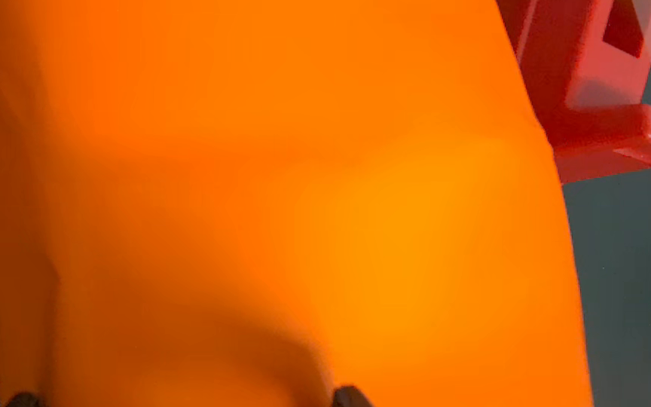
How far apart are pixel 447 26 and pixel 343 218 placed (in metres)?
0.058

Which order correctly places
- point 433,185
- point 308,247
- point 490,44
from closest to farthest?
point 308,247 < point 433,185 < point 490,44

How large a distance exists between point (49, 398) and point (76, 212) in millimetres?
29

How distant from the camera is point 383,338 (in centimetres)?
11.0

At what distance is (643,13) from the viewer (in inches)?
9.92

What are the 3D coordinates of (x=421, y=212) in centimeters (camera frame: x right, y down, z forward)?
(1.9, 0.1, 12.0)

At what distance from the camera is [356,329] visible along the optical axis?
0.347 feet

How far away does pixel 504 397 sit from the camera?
13.1cm

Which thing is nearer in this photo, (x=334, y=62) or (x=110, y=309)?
(x=110, y=309)

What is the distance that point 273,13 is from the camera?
0.101 metres

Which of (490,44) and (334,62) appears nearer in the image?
(334,62)

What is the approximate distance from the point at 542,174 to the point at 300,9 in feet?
0.257

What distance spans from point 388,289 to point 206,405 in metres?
0.043

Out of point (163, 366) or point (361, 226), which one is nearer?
point (163, 366)

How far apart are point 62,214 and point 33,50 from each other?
2.7 cm

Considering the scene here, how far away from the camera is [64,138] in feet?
0.254

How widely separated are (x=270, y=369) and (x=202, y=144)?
3.9 cm

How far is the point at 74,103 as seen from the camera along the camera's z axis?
78mm

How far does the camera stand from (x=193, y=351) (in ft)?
0.283

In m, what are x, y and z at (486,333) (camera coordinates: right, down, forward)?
(0.032, 0.026, 0.129)

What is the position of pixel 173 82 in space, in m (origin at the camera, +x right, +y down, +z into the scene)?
(-0.027, -0.020, 0.087)

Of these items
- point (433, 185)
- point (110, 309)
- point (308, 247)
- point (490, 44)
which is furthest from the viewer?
point (490, 44)

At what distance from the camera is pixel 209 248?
3.47 inches
